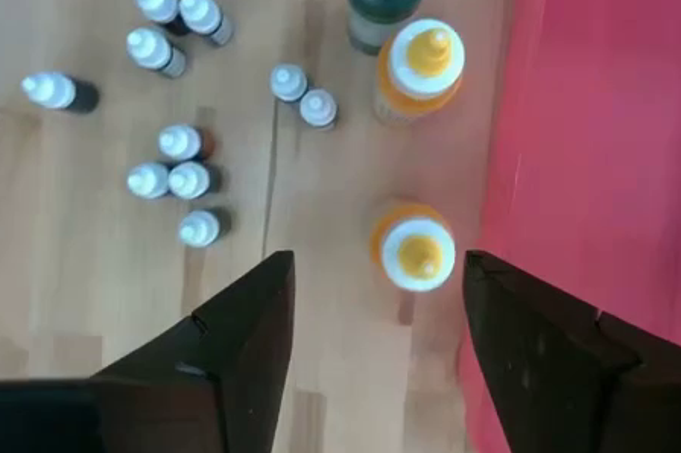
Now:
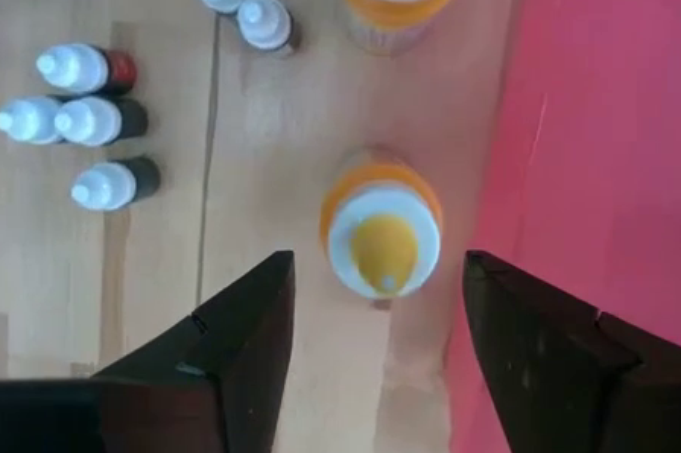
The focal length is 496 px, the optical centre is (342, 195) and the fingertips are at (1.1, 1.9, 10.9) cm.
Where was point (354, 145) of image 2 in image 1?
[383, 194]
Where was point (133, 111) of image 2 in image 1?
[214, 172]
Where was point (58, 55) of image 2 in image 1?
[175, 133]
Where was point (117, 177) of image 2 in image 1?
[209, 221]
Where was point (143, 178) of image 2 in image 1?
[222, 222]
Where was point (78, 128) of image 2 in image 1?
[185, 185]
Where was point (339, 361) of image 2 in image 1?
[372, 368]
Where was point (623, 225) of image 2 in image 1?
[589, 249]
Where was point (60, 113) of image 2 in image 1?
[173, 174]
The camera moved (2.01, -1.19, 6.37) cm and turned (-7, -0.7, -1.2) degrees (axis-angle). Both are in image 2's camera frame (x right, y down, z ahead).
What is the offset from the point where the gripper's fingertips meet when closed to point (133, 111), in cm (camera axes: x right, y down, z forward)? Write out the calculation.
In image 1: (214, 172)
Lens distortion: small
With the camera's turn undone = (214, 172) rotated by (7, 0.7, 1.2) degrees = (220, 108)
Parallax in x = 220 - 133 = 87 px
Pixels from centre = 220 - 342 = -122 px
Depth = (focal length * move right - pixels from centre * move ahead) / parallax = (496 * 2.01 - (-122) * 6.37) / 87 = (996.96 - (-777.14)) / 87 = 1774.1 / 87 = 20.4 cm
Right of the camera = (x - centre x) * depth / focal length = (133 - 342) * 20.4 / 496 = -8.6 cm
Down from the camera = (y - centre y) * depth / focal length = (111 - 195) * 20.4 / 496 = -3.5 cm
From the fingertips = (right, down, depth) - fingertips = (-8.6, -3.5, 20.4) - (1.1, 1.9, 10.9) = (-9.7, -5.4, 9.5) cm
If I closed now, would that point be between the fingertips? no
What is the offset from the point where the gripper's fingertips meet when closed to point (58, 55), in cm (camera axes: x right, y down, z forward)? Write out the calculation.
In image 1: (175, 133)
Lens distortion: small
With the camera's turn undone = (175, 133) rotated by (7, 0.7, 1.2) degrees = (180, 67)
Parallax in x = 180 - 58 = 122 px
Pixels from centre = 180 - 342 = -162 px
Depth = (focal length * move right - pixels from centre * move ahead) / parallax = (496 * 2.01 - (-162) * 6.37) / 122 = (996.96 - (-1031.94)) / 122 = 2028.9 / 122 = 16.6 cm
Right of the camera = (x - centre x) * depth / focal length = (58 - 342) * 16.6 / 496 = -9.5 cm
Down from the camera = (y - centre y) * depth / focal length = (55 - 195) * 16.6 / 496 = -4.7 cm
From the fingertips = (right, down, depth) - fingertips = (-9.5, -4.7, 16.6) - (1.1, 1.9, 10.9) = (-10.6, -6.6, 5.7) cm
If I closed now, would that point be between the fingertips? no
